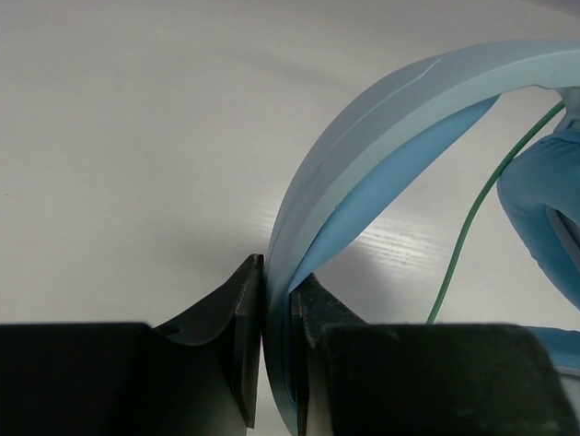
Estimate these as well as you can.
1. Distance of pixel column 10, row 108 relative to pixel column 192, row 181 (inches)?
Approximately 6.1 inches
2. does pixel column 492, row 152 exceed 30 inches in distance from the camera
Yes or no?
No
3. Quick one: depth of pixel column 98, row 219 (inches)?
Approximately 11.1 inches
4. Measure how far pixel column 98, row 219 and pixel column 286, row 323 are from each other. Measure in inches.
Approximately 9.0 inches
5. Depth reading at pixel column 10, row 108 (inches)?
Approximately 11.3 inches
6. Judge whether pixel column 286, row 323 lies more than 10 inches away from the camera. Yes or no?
No
